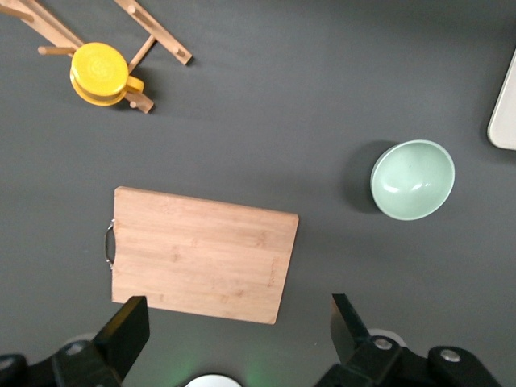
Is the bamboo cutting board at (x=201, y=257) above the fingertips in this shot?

Yes.

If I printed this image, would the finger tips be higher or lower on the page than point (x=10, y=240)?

Lower.

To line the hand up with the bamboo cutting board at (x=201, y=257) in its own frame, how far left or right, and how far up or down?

Left: 101 mm / down: 89 mm.

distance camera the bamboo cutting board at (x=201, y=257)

589 mm.

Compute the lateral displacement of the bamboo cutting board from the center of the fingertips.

Left: 101 mm.

